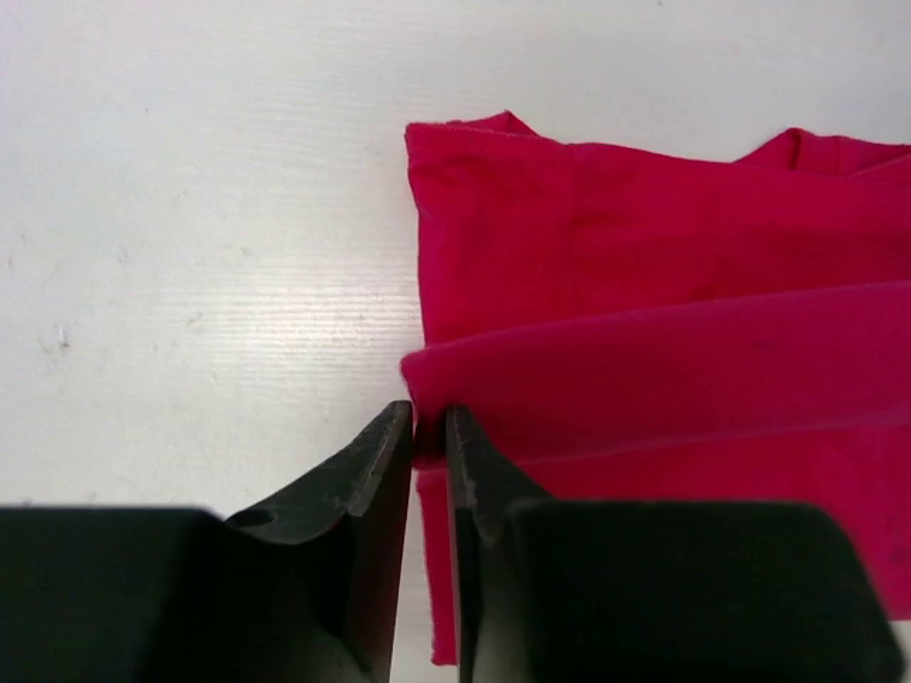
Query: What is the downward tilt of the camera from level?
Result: 87 deg
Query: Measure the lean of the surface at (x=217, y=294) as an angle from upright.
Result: 90 deg
